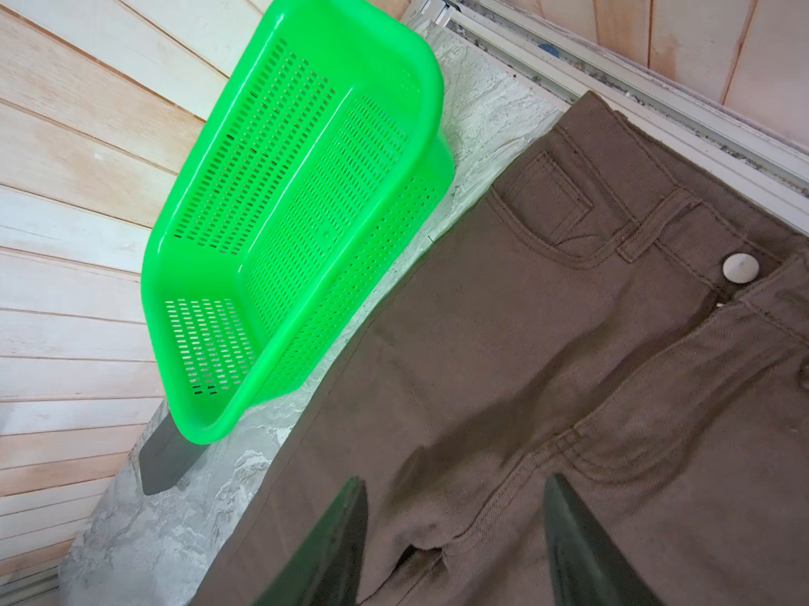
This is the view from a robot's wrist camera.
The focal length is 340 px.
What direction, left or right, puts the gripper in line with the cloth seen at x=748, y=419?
Right.
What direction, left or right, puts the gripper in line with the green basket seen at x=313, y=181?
Left.
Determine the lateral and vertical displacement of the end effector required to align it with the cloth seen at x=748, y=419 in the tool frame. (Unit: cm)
Right by 15.1 cm and down by 3.9 cm.
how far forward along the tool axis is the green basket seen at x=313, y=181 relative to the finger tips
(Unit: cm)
36.7 cm.
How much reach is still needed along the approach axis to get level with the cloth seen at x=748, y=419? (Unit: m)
0.065 m.
